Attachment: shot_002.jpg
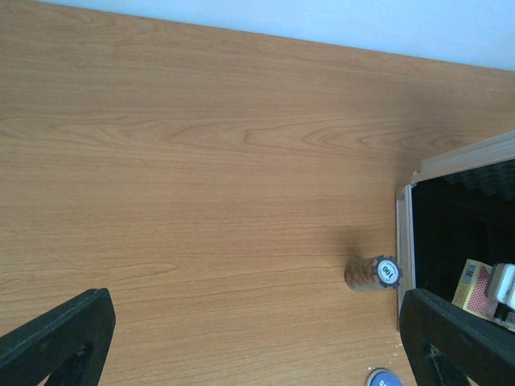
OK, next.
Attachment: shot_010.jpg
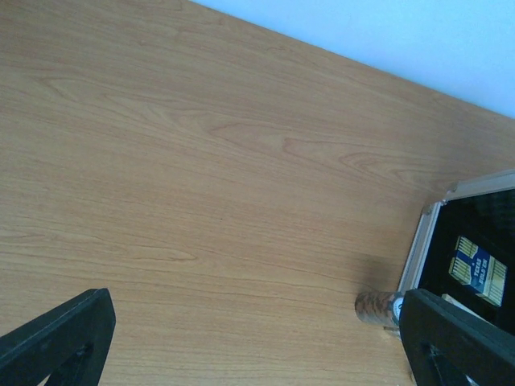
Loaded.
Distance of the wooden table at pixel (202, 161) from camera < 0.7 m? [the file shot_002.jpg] Yep
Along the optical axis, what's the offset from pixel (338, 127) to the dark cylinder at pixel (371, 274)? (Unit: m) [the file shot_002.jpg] -0.144 m
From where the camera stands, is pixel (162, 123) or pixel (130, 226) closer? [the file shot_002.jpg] Pixel (130, 226)
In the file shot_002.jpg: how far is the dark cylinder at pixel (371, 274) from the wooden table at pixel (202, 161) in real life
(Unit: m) 0.253 m
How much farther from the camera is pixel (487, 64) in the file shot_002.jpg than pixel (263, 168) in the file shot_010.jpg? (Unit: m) 0.246 m
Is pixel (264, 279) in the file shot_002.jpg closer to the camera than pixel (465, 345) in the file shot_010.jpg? Nope
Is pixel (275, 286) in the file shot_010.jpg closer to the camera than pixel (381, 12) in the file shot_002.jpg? Yep
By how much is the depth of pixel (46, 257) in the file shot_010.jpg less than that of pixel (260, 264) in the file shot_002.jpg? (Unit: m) 0.076 m
